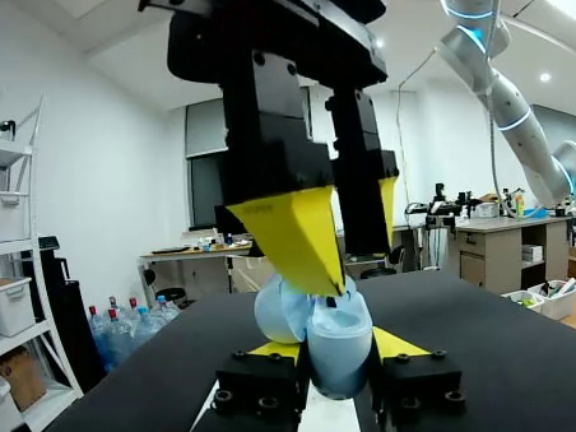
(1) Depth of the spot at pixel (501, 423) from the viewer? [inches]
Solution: It's about 4.6 inches away.
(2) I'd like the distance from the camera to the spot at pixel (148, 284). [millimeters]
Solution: The depth is 2169 millimeters.
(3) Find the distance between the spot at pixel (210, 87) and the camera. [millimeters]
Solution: It's about 2689 millimeters away.
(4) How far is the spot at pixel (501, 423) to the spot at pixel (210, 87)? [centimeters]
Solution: 321.8 centimeters
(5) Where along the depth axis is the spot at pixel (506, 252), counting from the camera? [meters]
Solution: Maybe 1.366 meters.
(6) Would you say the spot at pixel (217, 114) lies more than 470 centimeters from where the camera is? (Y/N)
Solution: N.
